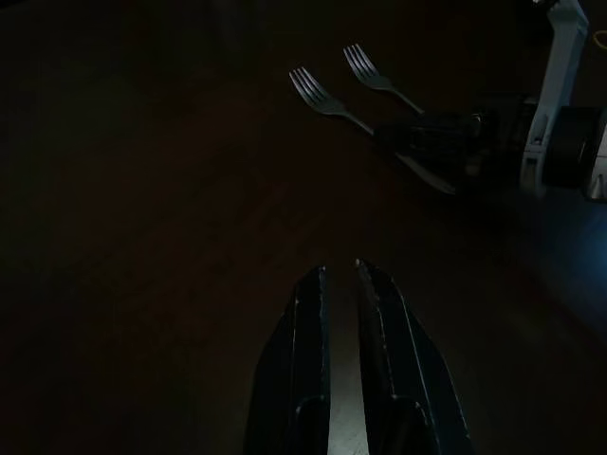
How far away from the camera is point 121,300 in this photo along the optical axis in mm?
213

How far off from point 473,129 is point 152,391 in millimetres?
229

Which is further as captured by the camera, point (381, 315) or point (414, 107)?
point (414, 107)

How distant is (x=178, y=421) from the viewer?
182 millimetres

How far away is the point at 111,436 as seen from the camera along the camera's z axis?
0.176 metres

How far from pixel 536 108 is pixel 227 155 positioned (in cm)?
20.3

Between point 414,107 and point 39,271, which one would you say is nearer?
point 39,271

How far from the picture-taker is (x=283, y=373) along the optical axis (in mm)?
69

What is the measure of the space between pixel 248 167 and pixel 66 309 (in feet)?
0.465

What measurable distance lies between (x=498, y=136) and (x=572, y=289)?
0.350 feet

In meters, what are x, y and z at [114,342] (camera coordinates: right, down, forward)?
(-0.100, 0.060, 0.199)

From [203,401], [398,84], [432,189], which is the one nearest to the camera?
[203,401]

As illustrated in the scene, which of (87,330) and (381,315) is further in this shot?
(87,330)

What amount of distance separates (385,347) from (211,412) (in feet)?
0.468

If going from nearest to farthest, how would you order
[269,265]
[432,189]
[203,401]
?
[203,401] < [269,265] < [432,189]

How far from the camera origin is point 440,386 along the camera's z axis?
0.223ft

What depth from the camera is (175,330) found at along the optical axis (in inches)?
8.05

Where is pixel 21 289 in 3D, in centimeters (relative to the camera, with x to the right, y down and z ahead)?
(-16.0, 3.5, 21.4)

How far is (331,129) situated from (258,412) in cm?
26.5

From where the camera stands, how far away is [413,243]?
9.80 inches

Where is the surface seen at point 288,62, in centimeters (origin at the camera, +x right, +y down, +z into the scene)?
(-1.7, -15.5, 36.0)

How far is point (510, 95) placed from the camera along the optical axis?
9.38 inches

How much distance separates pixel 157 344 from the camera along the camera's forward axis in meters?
0.200
